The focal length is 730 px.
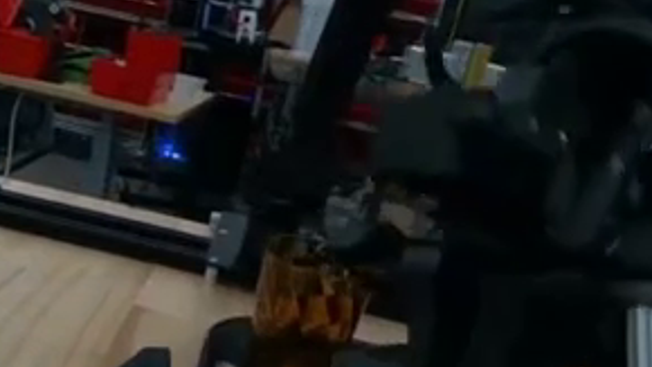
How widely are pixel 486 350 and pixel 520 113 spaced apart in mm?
94

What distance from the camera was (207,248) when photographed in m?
0.79

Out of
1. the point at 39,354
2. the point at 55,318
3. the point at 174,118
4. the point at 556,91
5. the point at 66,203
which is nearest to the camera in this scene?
the point at 556,91

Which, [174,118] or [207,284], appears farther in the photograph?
[174,118]

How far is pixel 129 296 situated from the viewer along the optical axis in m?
0.66

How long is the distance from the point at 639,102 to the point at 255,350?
33.0 centimetres

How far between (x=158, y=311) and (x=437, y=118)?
17.11 inches

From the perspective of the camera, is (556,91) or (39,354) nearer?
(556,91)

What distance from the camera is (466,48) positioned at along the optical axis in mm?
2211

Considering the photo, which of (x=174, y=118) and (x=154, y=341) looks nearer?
(x=154, y=341)

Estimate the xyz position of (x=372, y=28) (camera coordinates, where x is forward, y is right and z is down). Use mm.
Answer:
(628, 34, -125)

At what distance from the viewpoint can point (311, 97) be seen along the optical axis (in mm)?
667

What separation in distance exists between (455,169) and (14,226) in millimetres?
611

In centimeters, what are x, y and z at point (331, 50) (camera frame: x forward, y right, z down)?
(64.1, 0.2, -11.1)

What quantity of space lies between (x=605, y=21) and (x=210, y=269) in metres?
0.53

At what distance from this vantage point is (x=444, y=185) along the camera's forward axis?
29.3cm

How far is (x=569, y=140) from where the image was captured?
1.022 ft

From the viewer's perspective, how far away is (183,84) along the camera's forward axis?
273.7cm

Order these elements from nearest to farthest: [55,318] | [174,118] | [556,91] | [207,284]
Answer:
[556,91], [55,318], [207,284], [174,118]

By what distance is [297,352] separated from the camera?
1.736 ft

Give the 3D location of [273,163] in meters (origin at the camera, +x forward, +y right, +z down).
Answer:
(0.713, -0.053, -0.019)

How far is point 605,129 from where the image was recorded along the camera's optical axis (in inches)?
12.46
